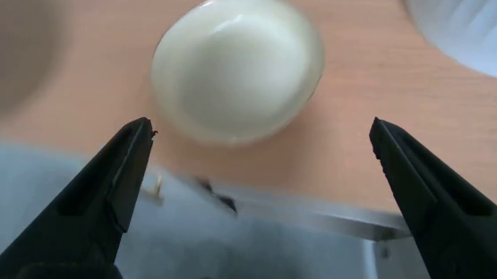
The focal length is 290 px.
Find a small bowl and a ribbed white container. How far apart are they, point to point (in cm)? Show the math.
Small bowl: pixel (238, 63), depth ≈ 28.1 cm
Ribbed white container: pixel (475, 19), depth ≈ 21.0 cm
Offset across the image ≈ 17.3 cm
Depth offset = 28.1 − 21.0 = 7.1 cm
Straight-line distance = √(offset across the image² + depth offset²) = √(17.3² + 7.1²) = 18.7 cm
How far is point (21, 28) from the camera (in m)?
0.376
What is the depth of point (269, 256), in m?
0.918
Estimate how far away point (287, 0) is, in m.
0.299
